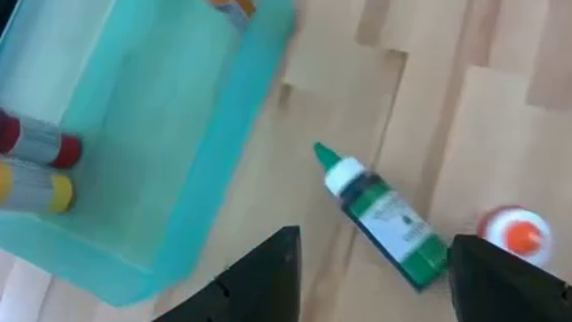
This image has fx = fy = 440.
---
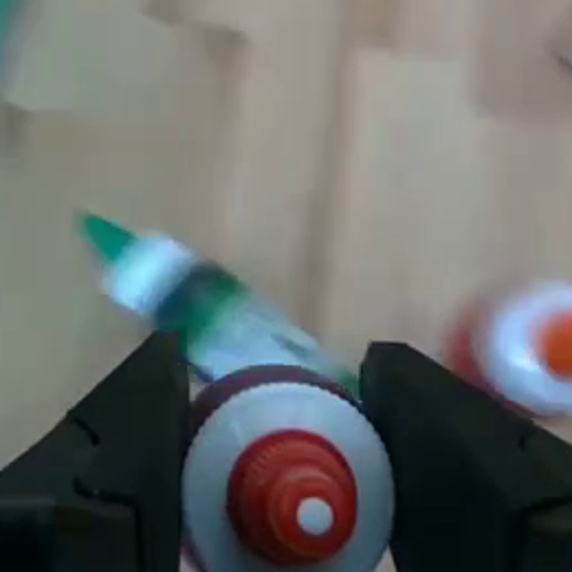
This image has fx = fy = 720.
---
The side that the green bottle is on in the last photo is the left.
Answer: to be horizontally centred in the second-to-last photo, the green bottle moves left.
